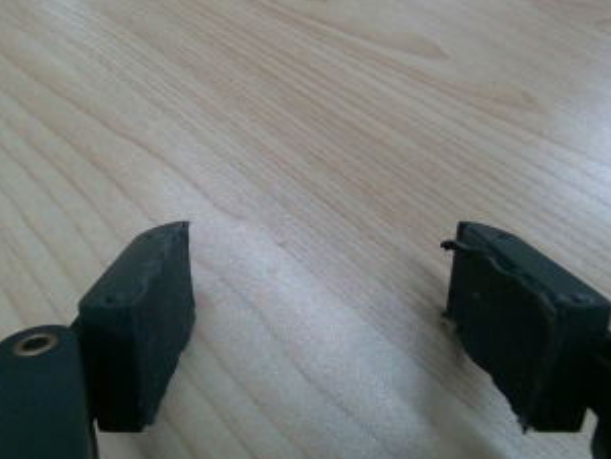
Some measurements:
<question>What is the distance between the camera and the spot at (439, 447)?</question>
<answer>9.3 centimetres</answer>
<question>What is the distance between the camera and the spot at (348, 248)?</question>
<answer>11.6 centimetres</answer>
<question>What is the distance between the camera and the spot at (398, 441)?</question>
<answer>9.3 centimetres</answer>
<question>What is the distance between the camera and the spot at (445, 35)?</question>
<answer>16.1 centimetres</answer>
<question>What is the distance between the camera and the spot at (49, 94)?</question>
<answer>14.0 centimetres</answer>
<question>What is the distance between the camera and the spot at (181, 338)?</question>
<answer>8.8 centimetres</answer>
